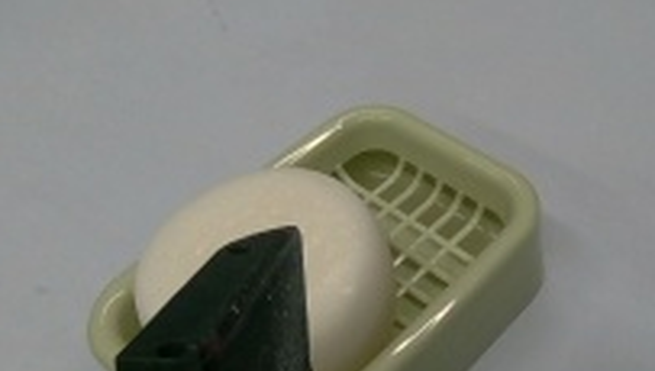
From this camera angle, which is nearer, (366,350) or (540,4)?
(366,350)

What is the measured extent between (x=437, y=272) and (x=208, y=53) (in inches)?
7.12

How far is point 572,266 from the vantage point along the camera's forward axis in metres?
0.22

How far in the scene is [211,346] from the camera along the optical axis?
74 mm

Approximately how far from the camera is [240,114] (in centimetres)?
31.0

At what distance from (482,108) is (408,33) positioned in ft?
0.21

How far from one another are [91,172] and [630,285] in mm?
212

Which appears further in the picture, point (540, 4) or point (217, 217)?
point (540, 4)

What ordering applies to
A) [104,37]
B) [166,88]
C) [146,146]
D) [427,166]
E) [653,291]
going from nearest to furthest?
[653,291]
[427,166]
[146,146]
[166,88]
[104,37]

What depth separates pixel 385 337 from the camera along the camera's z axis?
0.601 feet

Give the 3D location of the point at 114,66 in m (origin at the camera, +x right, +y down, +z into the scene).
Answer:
(-0.094, -0.053, 0.352)

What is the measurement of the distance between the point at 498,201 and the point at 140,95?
7.21 inches

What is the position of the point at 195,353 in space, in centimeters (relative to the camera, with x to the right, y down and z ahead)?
(-1.3, 1.7, 7.2)

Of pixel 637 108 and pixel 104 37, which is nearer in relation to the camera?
pixel 637 108

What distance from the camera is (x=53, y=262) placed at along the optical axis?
272 mm

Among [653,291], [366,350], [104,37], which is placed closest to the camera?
[366,350]

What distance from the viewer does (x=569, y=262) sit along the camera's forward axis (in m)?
0.22

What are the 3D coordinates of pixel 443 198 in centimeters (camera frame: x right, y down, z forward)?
(3.9, 0.4, 23.4)

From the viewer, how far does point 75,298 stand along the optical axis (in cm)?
25.8

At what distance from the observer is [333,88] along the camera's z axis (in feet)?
1.02

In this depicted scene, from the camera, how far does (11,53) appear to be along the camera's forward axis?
37.6 centimetres

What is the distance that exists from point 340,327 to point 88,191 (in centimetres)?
15.8

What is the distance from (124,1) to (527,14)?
0.671 feet
